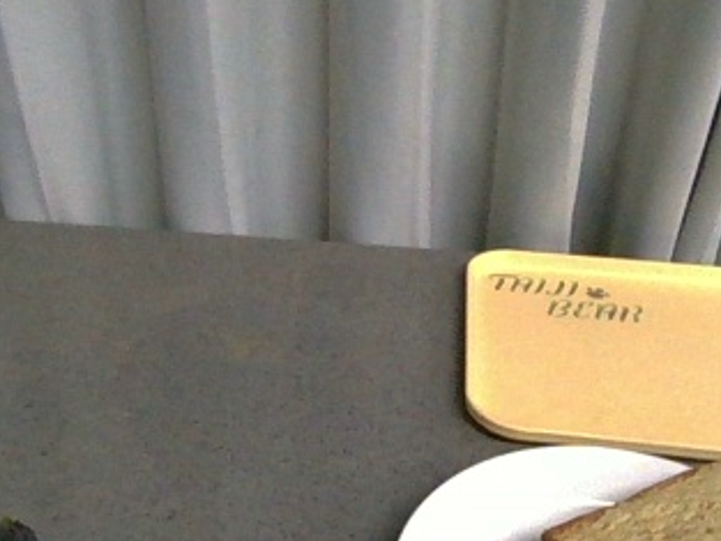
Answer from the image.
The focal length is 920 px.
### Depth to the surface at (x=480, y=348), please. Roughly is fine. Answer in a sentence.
The camera sees the surface at (x=480, y=348) at a depth of 0.60 metres.

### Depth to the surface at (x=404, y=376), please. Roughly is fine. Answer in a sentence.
The camera sees the surface at (x=404, y=376) at a depth of 0.57 metres.

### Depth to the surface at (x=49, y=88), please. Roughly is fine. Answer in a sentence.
The camera sees the surface at (x=49, y=88) at a depth of 0.70 metres.

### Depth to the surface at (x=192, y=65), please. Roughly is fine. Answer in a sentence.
The camera sees the surface at (x=192, y=65) at a depth of 0.67 metres.

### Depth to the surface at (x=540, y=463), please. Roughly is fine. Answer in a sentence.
The camera sees the surface at (x=540, y=463) at a depth of 0.45 metres.

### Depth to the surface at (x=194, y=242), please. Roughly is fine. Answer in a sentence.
The camera sees the surface at (x=194, y=242) at a depth of 0.75 metres.

